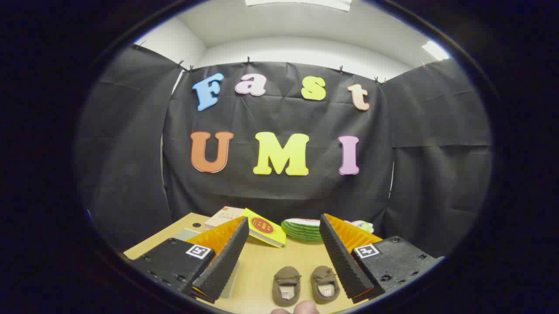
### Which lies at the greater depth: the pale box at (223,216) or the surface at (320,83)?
surface at (320,83)

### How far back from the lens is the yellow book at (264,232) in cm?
55.7

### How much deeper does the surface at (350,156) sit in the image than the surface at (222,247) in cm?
77.8

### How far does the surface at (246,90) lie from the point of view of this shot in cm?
83.2

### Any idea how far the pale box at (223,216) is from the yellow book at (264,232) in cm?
23.9

